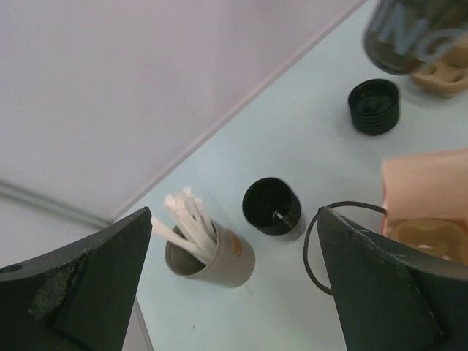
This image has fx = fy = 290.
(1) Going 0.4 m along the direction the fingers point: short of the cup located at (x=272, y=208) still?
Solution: nope
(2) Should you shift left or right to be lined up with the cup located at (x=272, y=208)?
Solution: right
